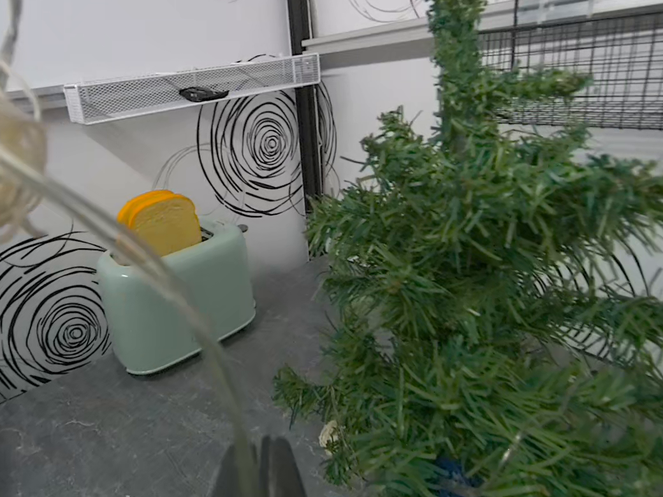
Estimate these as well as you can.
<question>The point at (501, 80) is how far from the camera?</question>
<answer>about 21.9 cm</answer>
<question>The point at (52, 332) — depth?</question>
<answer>about 65.4 cm</answer>
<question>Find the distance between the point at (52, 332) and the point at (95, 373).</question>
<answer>about 12.1 cm</answer>
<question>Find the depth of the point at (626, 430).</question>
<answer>about 26.7 cm</answer>
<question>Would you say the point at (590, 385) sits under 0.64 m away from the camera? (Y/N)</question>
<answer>Y</answer>
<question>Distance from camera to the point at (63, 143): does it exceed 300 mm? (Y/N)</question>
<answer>Y</answer>
